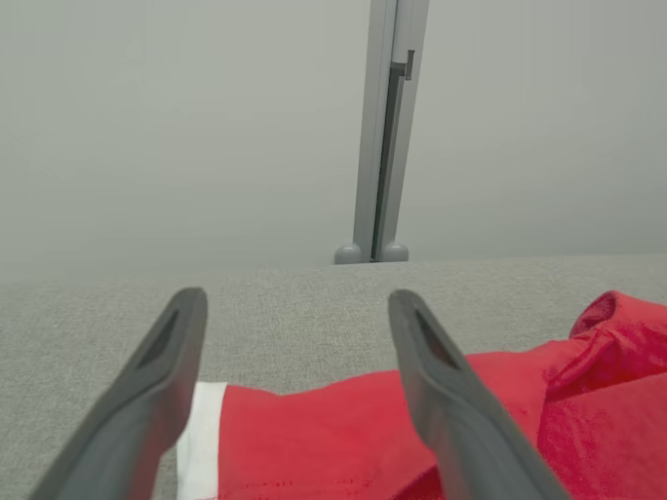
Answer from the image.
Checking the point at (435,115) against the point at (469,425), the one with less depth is the point at (469,425).
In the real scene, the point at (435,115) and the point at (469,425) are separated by fifty-nine centimetres, point to point.
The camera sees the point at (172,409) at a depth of eight centimetres.
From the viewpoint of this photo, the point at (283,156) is sixty-one centimetres away.
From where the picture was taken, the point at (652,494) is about fourteen centimetres away.
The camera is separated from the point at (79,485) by six centimetres.
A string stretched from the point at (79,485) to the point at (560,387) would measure nineteen centimetres.
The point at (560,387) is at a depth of twenty centimetres.
